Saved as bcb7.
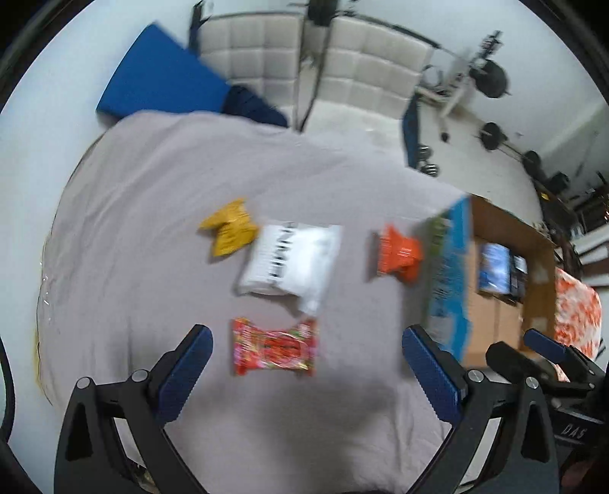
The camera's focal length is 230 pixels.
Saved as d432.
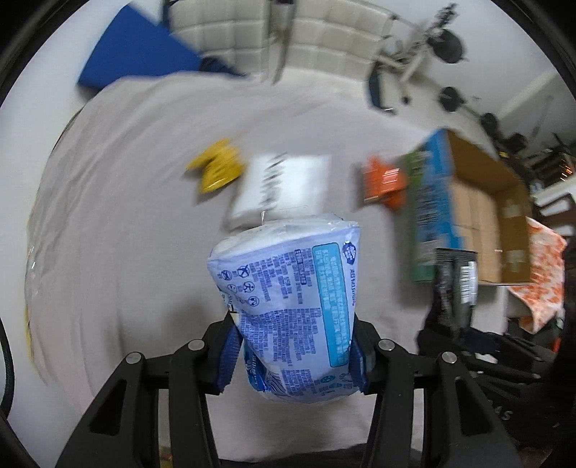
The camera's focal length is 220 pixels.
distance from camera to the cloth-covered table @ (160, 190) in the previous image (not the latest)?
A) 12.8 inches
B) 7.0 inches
A)
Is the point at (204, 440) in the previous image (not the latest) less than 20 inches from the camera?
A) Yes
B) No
A)
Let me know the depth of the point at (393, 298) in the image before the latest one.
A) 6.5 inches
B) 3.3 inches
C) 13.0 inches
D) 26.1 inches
C)
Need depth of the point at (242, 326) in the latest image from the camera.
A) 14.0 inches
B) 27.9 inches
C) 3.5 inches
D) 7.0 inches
C)
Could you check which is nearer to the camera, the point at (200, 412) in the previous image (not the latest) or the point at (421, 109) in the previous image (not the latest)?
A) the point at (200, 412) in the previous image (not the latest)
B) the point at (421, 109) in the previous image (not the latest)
A)
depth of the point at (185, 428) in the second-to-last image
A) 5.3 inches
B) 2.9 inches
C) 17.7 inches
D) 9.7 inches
D)
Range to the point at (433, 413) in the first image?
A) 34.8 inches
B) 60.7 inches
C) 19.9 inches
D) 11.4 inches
D)
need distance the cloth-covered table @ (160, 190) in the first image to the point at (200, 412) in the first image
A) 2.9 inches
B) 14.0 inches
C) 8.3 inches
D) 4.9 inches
B)
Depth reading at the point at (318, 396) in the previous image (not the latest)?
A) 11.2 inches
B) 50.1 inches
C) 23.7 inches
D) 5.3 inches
A)
